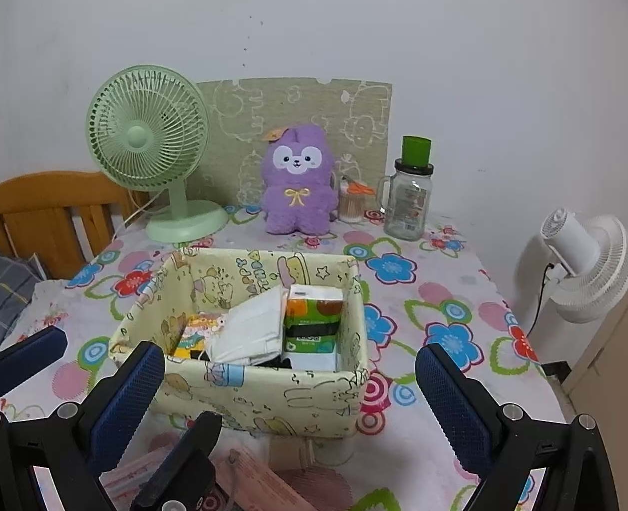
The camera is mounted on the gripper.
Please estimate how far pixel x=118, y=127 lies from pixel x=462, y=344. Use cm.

Close to 57.5 cm.

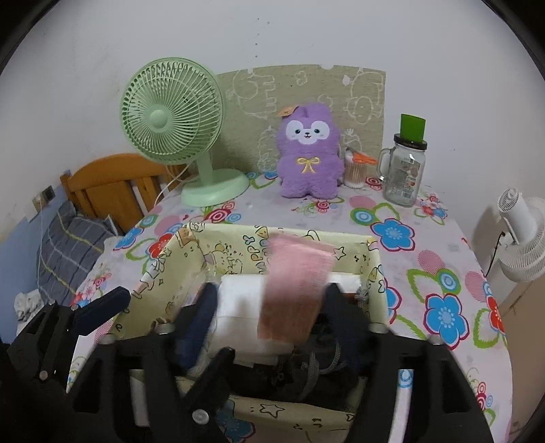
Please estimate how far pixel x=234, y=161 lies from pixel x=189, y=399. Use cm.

Close to 57.1 cm.

